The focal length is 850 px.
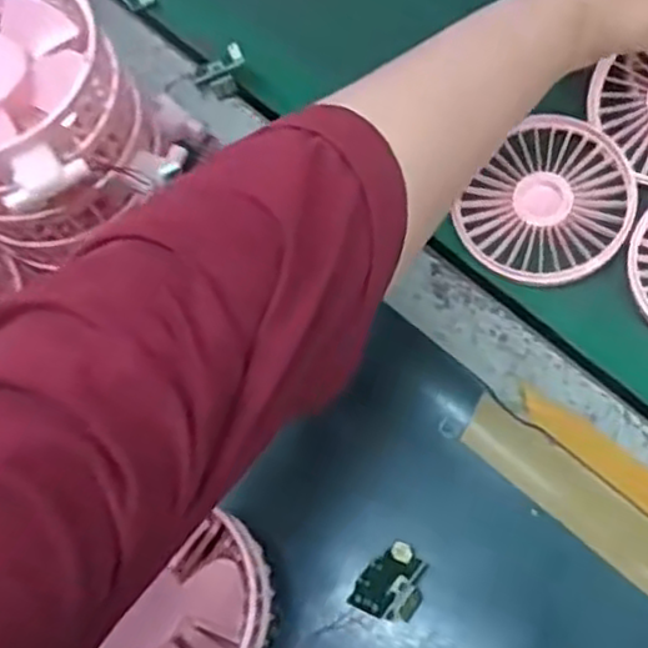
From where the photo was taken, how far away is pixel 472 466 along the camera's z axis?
36.6cm

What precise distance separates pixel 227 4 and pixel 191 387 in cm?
33.3

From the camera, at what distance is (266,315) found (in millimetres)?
262

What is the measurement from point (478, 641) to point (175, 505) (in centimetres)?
17.1

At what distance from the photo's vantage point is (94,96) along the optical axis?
33.1 centimetres

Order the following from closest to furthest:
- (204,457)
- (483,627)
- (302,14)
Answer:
1. (204,457)
2. (483,627)
3. (302,14)

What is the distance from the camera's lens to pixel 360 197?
0.897ft

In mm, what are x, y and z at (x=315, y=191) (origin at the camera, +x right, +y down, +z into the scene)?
(-2, -41, 264)

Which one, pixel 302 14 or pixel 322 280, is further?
pixel 302 14

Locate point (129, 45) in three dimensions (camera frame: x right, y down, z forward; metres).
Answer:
(-0.102, -0.149, 0.462)

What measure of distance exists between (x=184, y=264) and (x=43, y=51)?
0.143m

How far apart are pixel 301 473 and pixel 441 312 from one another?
0.336ft

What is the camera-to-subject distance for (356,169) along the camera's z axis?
0.896ft

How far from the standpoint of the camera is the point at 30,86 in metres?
0.333

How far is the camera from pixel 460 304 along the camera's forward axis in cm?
39.1

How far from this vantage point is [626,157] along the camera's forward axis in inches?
15.84

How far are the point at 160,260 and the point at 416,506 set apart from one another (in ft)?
0.595

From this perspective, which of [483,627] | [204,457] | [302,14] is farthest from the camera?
[302,14]

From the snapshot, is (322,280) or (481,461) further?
(481,461)

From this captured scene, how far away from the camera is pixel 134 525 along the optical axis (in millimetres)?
220

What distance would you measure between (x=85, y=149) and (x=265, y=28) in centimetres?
22.6

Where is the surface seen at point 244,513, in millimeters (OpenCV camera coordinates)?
(-36, 89, 411)
